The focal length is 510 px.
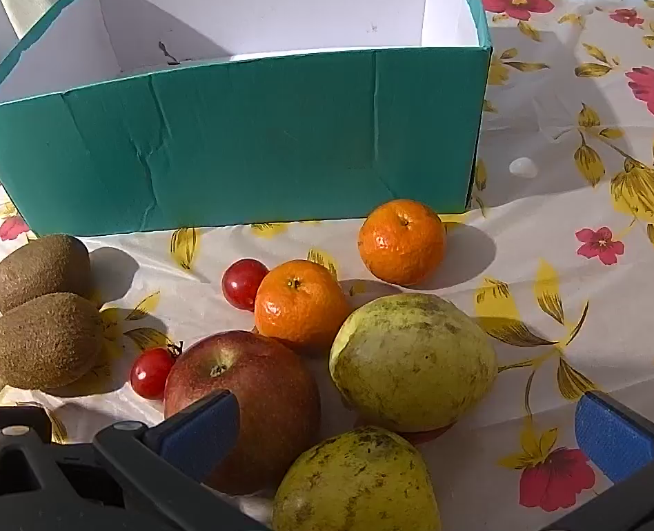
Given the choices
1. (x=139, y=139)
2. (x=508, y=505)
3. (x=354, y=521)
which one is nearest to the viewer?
(x=354, y=521)

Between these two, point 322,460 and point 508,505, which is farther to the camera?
point 508,505

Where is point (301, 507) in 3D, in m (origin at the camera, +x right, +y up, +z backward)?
(-0.010, -0.077, -0.152)

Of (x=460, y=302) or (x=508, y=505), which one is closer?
(x=508, y=505)

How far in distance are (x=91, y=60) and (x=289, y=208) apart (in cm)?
24.0

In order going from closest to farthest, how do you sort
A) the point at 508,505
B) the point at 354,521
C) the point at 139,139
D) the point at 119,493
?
the point at 119,493 < the point at 354,521 < the point at 508,505 < the point at 139,139

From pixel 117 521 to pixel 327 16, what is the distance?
40.9cm

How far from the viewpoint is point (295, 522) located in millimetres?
151

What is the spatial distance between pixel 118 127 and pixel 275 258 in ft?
0.363

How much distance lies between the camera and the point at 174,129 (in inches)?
9.42

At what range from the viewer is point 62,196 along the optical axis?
0.897 feet

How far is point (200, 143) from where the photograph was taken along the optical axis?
24.7 centimetres

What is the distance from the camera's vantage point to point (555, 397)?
217 millimetres

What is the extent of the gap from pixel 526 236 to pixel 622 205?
7.6cm

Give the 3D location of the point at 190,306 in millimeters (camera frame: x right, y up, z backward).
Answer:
(-73, -21, -267)

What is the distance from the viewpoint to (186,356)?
0.652ft

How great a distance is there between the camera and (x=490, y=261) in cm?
26.8

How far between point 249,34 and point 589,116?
0.285 metres

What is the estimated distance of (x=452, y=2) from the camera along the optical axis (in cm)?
30.1

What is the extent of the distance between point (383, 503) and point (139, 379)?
5.20 inches

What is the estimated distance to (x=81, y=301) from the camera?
9.42 inches

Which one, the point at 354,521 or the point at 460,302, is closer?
the point at 354,521

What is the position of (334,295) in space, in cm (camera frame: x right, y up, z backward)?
(0.3, -1.3, -22.5)
